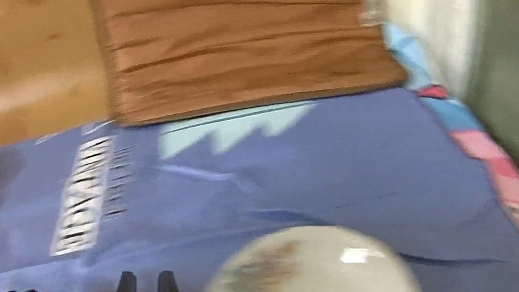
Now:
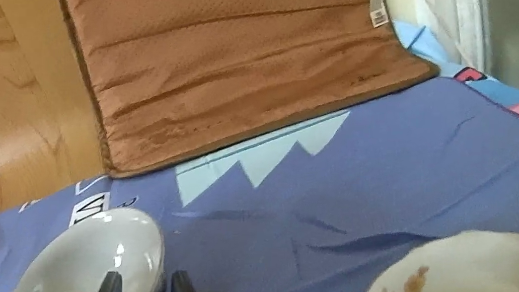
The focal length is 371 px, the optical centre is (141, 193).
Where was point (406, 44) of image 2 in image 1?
[389, 47]
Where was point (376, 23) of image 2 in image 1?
[363, 24]
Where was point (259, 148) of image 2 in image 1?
[233, 121]
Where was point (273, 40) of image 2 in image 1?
[267, 26]
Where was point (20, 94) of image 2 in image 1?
[46, 44]
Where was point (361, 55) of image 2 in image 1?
[345, 49]
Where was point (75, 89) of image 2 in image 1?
[94, 45]
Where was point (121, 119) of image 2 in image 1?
[130, 75]
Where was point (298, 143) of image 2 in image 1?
[263, 124]
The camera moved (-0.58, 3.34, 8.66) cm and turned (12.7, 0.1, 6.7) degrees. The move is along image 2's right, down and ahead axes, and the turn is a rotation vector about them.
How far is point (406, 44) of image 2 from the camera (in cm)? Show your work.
In image 1: (389, 47)
Lens distortion: too large to triangulate
Depth ~ 34.0 cm
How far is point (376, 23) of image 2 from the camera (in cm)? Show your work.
In image 1: (363, 24)
Lens distortion: too large to triangulate
Depth ~ 33.8 cm
